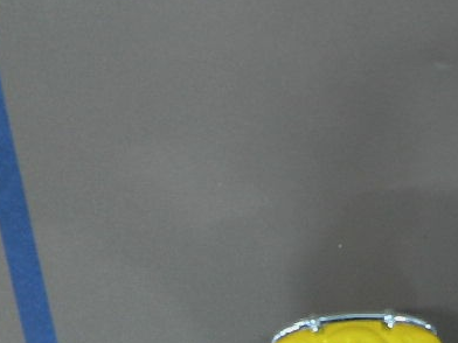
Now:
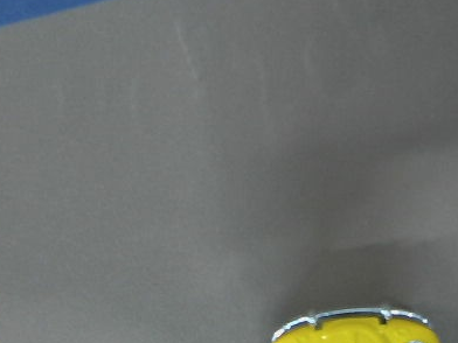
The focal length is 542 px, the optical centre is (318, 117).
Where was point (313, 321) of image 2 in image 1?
moved
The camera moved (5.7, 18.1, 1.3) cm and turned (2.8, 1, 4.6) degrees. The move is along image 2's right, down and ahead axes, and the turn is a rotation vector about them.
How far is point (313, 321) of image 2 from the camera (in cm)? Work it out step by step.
In image 1: it moved, so can't triangulate
Estimated depth ≈ 14.3 cm
